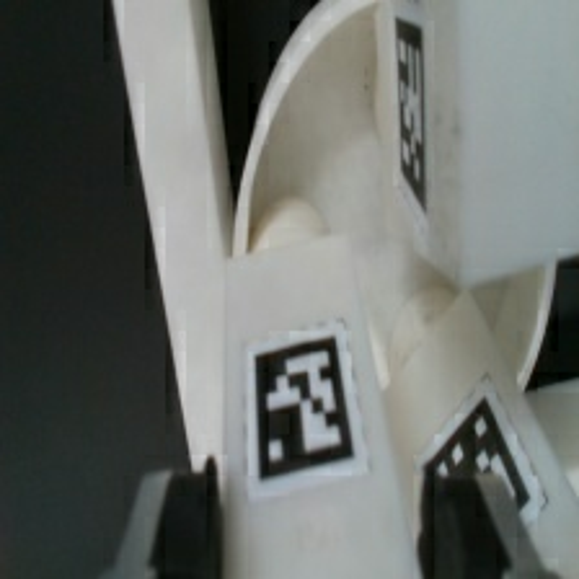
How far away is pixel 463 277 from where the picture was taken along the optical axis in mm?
65

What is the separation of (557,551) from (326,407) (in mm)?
56

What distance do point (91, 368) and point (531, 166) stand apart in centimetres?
16.0

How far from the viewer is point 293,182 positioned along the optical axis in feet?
0.48

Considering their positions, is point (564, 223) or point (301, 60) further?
point (301, 60)

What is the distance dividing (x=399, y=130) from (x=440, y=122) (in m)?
0.03

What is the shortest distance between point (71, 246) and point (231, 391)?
10.2 centimetres

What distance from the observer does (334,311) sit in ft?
0.30

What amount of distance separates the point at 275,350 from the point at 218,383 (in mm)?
53

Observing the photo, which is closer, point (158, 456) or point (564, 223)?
point (564, 223)

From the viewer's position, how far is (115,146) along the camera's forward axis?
147 millimetres

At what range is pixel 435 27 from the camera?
66mm

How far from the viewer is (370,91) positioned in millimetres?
137

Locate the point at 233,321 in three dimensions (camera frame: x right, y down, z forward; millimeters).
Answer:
(-14, 5, 94)

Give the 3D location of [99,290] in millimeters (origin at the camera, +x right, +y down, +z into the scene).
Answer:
(-75, 1, 159)

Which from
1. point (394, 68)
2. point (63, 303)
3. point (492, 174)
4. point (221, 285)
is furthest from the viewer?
point (63, 303)

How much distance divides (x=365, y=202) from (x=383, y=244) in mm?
11

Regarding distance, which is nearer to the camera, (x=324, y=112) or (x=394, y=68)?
(x=394, y=68)

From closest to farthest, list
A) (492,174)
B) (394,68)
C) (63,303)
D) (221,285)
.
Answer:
(492,174)
(394,68)
(221,285)
(63,303)

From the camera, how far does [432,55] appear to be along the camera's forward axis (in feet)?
0.23

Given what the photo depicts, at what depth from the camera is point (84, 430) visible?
0.17m

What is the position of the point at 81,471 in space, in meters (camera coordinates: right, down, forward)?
(-0.092, 0.045, 0.177)

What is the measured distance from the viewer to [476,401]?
0.12 meters
